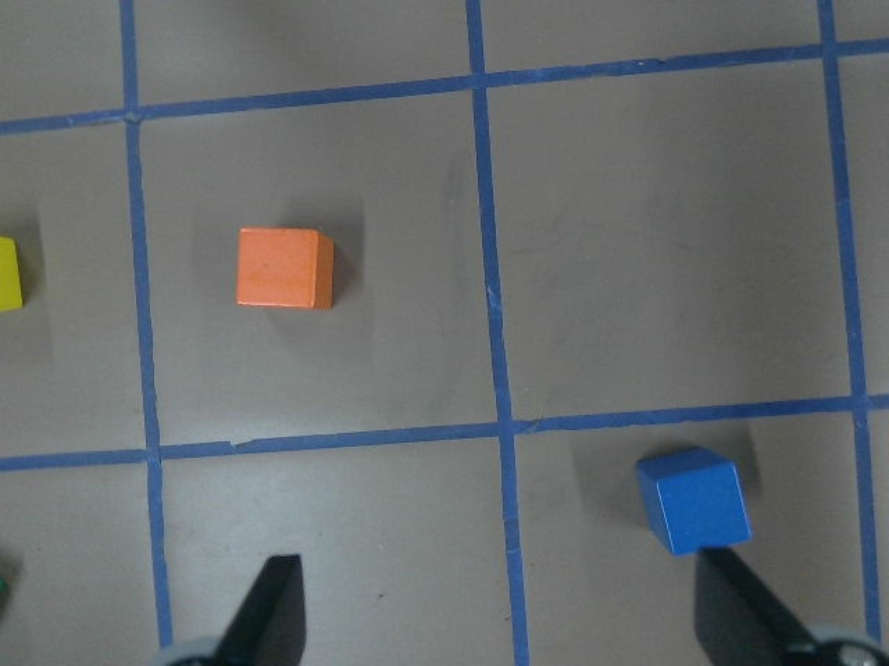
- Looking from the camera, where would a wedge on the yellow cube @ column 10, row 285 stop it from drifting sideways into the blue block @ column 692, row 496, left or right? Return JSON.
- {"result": "right"}
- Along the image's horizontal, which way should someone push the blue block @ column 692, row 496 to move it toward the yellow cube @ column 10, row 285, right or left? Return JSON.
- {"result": "left"}
